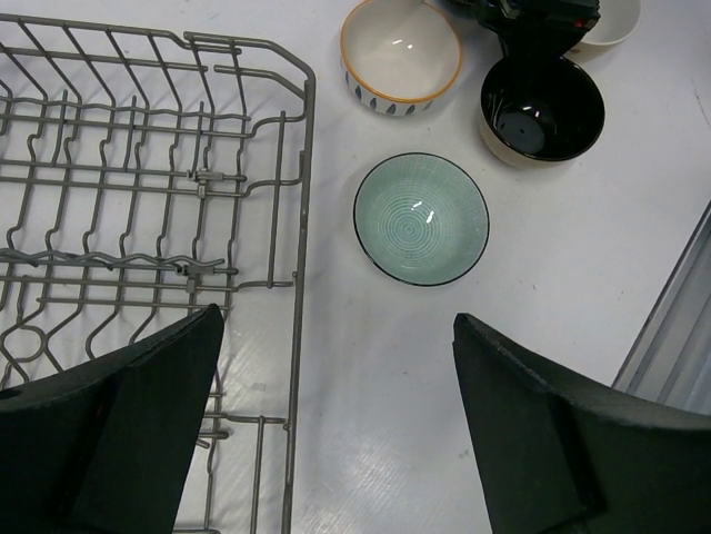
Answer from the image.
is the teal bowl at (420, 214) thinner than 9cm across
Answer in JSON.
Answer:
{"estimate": false}
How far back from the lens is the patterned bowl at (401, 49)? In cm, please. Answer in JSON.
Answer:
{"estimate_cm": 43.9}
